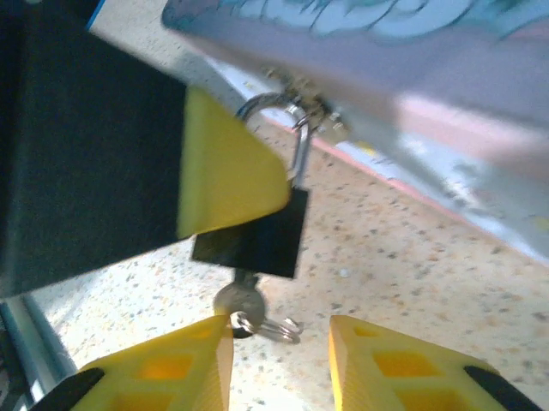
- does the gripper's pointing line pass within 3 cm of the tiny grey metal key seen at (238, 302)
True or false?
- true
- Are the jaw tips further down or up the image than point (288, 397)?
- up
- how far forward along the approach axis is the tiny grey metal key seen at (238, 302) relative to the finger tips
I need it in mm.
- 7 mm
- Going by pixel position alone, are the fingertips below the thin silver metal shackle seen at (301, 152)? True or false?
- true
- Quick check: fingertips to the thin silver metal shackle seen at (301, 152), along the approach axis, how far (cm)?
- 3.6 cm
